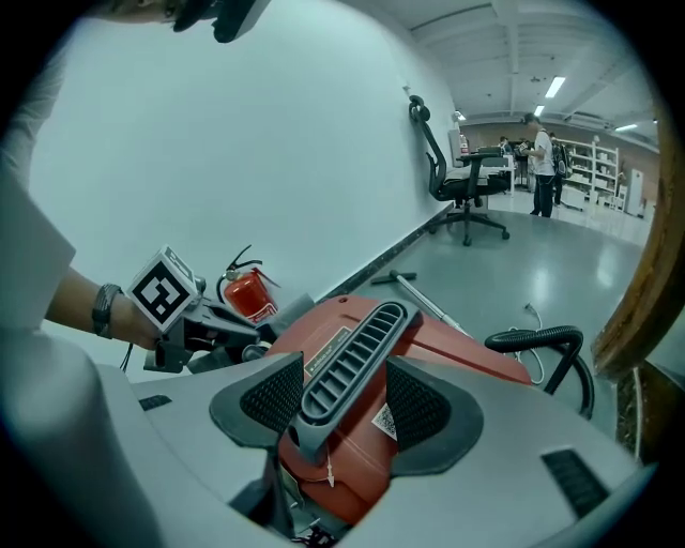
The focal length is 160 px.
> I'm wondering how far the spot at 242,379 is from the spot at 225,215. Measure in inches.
22.7 inches
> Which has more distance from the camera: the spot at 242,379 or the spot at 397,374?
the spot at 397,374
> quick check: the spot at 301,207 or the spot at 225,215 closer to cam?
the spot at 225,215
